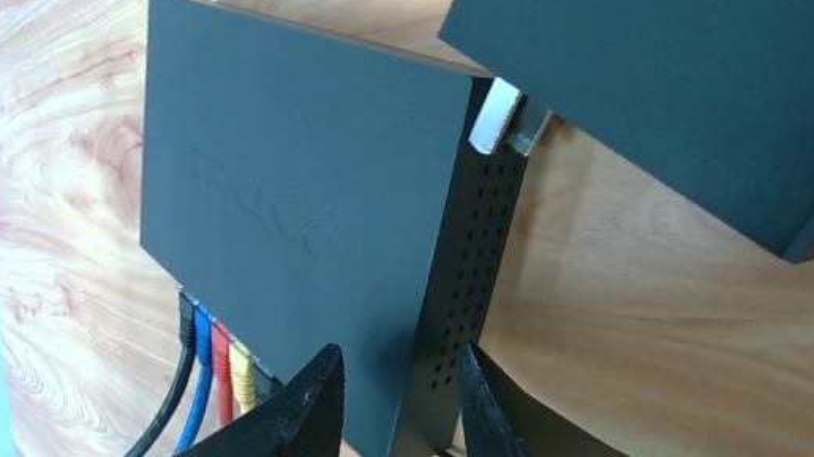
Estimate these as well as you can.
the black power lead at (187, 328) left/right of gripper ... Left.
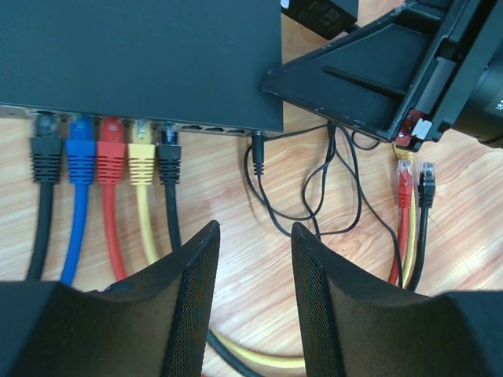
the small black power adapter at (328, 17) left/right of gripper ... Right.
